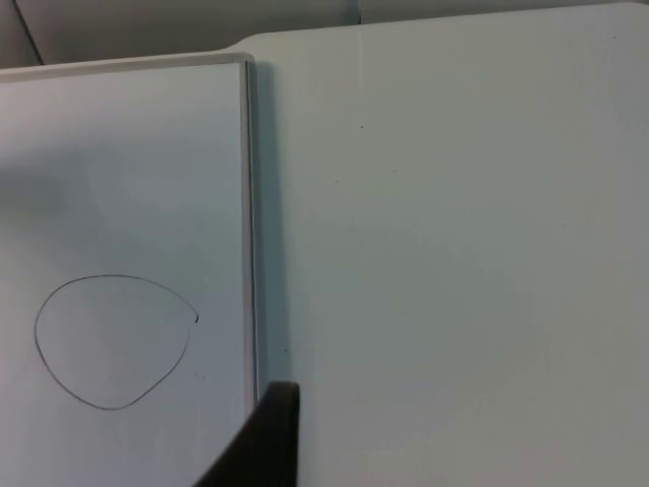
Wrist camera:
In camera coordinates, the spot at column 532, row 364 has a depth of 0.423 metres.
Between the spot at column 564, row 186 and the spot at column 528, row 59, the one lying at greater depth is the spot at column 528, row 59.
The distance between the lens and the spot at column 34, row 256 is 0.507 metres.
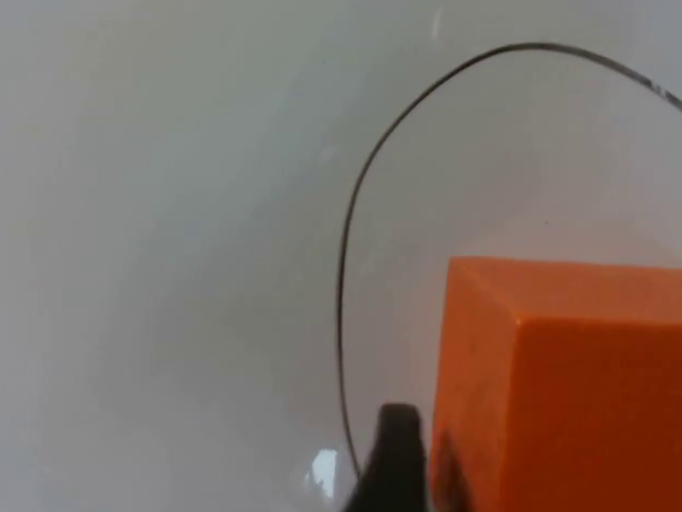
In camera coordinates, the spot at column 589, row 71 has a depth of 0.134 metres.
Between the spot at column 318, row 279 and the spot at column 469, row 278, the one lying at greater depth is the spot at column 318, row 279.
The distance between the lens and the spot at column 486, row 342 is 0.102 metres.
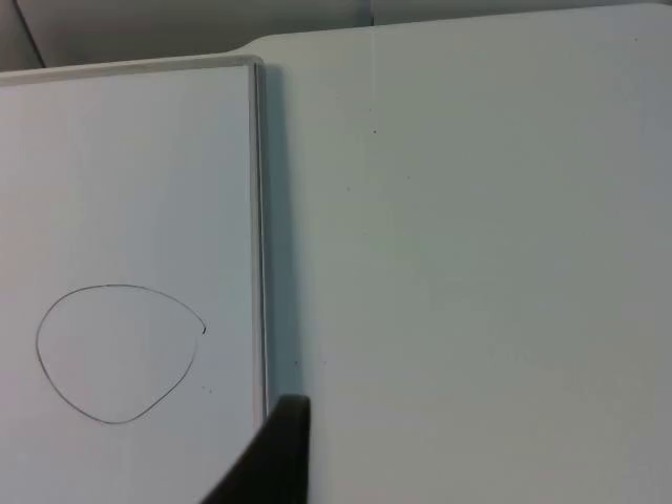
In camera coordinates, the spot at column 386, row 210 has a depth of 0.533 metres.
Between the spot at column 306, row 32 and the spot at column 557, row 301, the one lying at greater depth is the spot at column 306, row 32.
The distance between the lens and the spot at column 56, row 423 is 0.418 metres.
